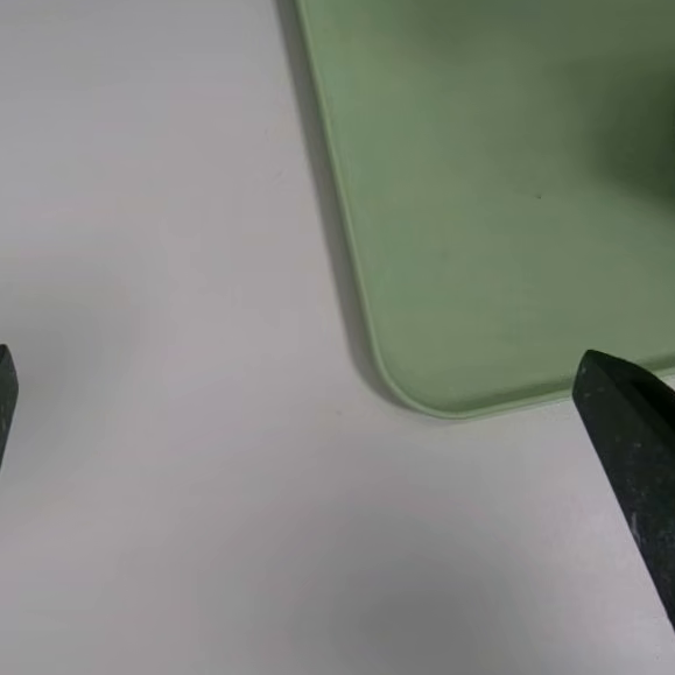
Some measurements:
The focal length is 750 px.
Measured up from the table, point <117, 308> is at 0.0 cm.
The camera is 32.1 cm above the table.
